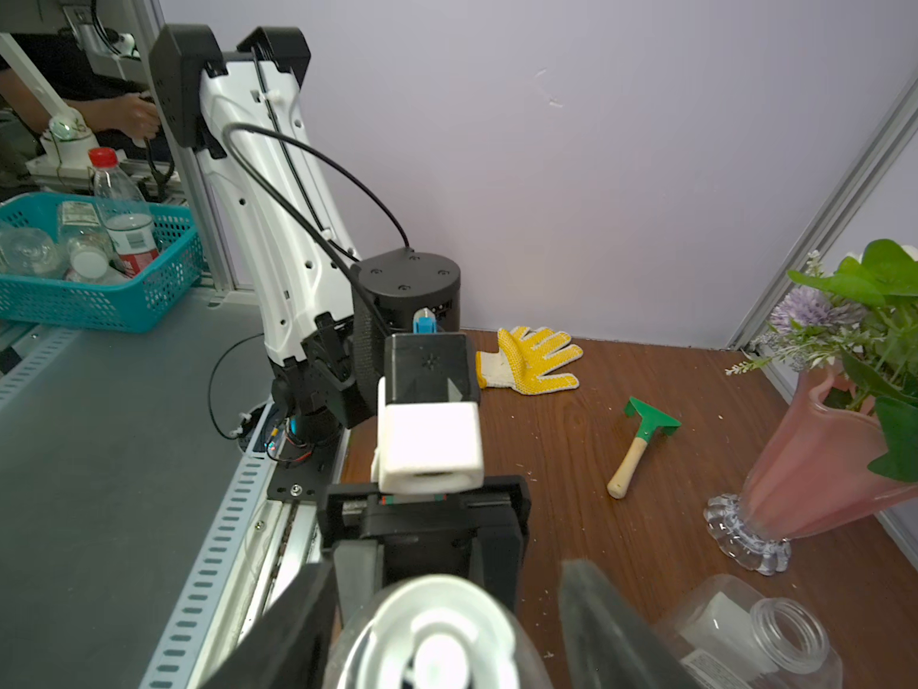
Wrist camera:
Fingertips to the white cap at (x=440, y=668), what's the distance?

approx. 2.6 centimetres

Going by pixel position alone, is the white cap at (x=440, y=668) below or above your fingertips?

below

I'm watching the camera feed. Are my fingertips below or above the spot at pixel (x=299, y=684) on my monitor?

above

